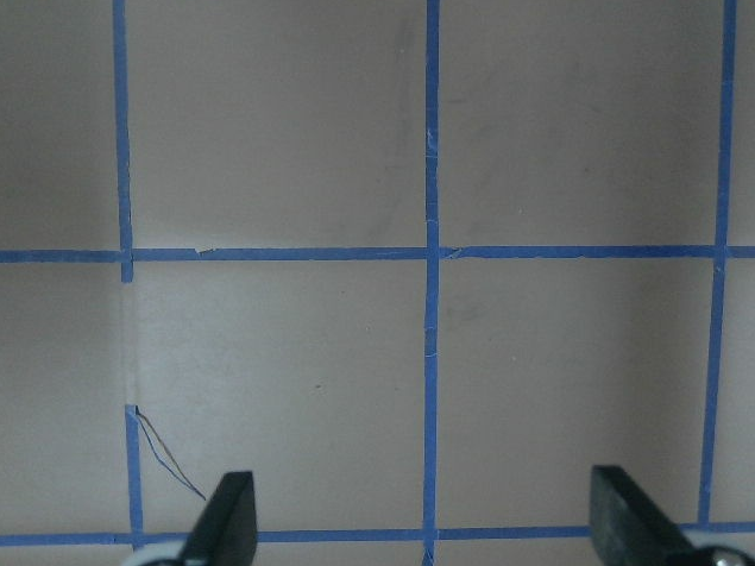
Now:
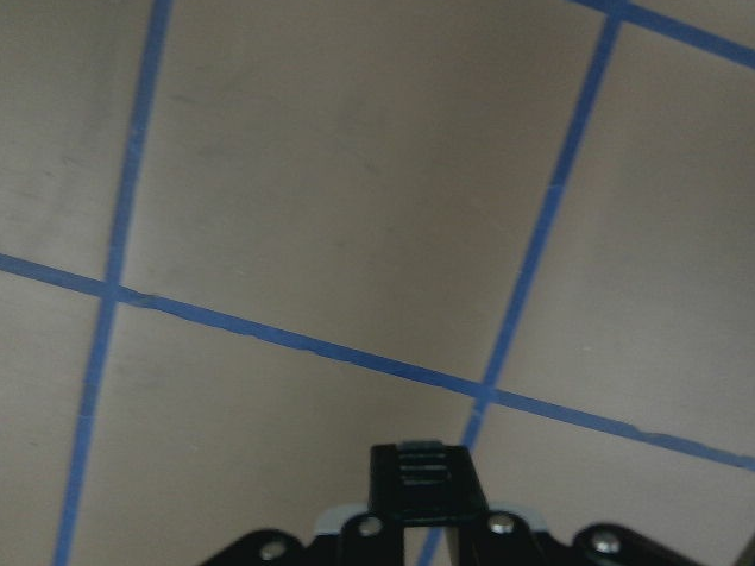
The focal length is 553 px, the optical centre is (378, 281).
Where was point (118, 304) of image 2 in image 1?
[439, 261]
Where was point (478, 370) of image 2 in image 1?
[710, 235]
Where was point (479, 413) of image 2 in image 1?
[721, 269]
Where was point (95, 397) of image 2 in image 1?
[437, 336]
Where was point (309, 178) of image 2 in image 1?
[553, 130]
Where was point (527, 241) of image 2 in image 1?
[718, 128]
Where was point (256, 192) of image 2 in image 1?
[518, 150]
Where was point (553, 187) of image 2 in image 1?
[725, 84]
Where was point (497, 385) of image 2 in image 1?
[728, 243]
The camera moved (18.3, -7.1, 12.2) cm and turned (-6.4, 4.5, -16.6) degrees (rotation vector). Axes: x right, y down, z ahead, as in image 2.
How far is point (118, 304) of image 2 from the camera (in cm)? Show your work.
Same point in image 1: (439, 261)
Lens distortion: small
Corrected for the turn = (439, 261) rotated by (6.4, -4.5, 16.6) degrees = (408, 212)
Disparity in x = 408 - 118 = 290 px
Pixels from centre = 408 - 378 = 30 px
Depth = (focal length * move right - pixels from centre * move ahead) / disparity = (553 * 18.3 - 30 * 12.2) / 290 = (10119.9 - 366) / 290 = 9753.9 / 290 = 33.6 cm
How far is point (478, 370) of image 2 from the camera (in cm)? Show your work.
Same point in image 1: (710, 235)
Lens distortion: small
Corrected for the turn = (710, 235) rotated by (6.4, -4.5, 16.6) degrees = (664, 264)
Disparity in x = 664 - 478 = 186 px
Pixels from centre = 664 - 378 = 286 px
Depth = (focal length * move right - pixels from centre * move ahead) / disparity = (553 * 18.3 - 286 * 12.2) / 186 = (10119.9 - 3489.2) / 186 = 6630.7 / 186 = 35.6 cm
